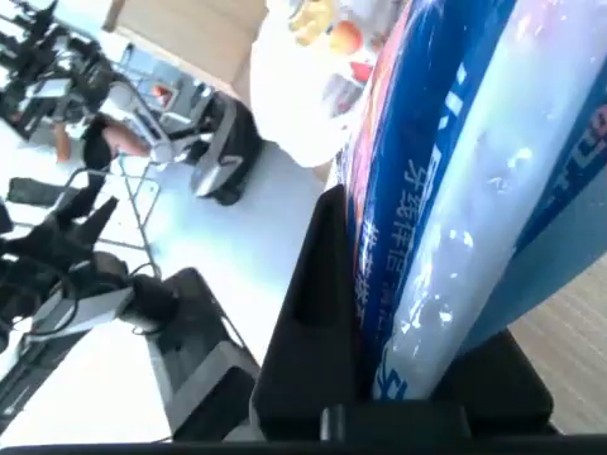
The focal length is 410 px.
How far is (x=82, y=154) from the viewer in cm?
256.6

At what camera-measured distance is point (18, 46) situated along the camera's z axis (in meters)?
1.48

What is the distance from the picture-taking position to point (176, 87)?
118.70 inches

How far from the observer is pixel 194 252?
7.890ft

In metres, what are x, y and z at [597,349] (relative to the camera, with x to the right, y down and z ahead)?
(0.219, 0.091, 0.291)

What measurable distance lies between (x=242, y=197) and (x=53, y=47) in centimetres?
99.2

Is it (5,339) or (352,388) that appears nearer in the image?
(352,388)

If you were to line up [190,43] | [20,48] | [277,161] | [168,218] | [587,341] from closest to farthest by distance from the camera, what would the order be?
[587,341]
[190,43]
[20,48]
[277,161]
[168,218]

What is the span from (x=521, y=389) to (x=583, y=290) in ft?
0.98

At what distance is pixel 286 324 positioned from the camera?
80 mm

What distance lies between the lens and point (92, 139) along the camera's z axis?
2.54 metres

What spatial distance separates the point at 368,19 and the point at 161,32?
19.95 inches

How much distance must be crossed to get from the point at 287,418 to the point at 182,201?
2.75m

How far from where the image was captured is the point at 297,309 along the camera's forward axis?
83 millimetres

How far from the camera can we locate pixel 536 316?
32.6 cm

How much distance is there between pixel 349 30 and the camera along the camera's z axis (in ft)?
1.51

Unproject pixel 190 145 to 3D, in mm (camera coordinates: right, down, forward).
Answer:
(-564, -413, 2130)

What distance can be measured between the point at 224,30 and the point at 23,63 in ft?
3.29

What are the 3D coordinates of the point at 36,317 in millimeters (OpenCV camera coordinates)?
(-378, 129, 611)

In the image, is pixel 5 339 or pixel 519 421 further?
pixel 5 339

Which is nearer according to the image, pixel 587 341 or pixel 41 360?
pixel 587 341

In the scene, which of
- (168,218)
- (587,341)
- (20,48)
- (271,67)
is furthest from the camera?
(168,218)

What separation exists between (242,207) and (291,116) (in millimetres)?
1582
